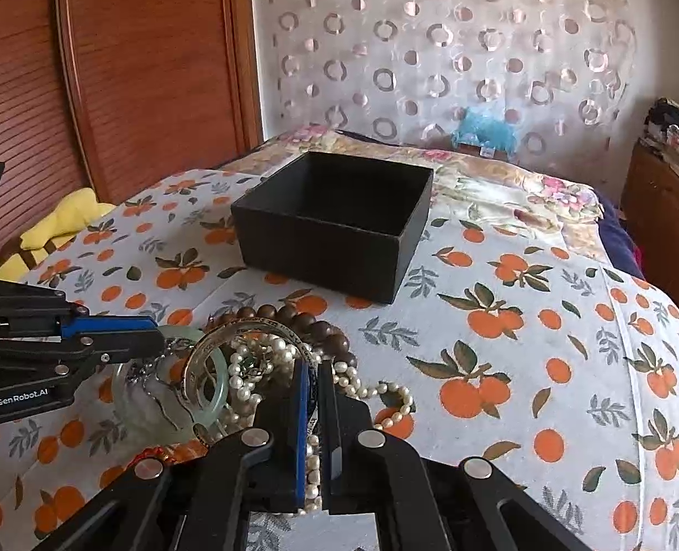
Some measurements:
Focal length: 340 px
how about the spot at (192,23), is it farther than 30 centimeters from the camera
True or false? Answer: true
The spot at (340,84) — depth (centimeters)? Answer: ~189.9 centimeters
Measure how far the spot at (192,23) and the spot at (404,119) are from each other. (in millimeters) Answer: ~1374 millimeters
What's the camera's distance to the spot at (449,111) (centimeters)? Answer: ~178.1 centimeters
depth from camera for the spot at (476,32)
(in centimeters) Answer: ~142.6 centimeters
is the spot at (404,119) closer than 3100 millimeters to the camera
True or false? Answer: true
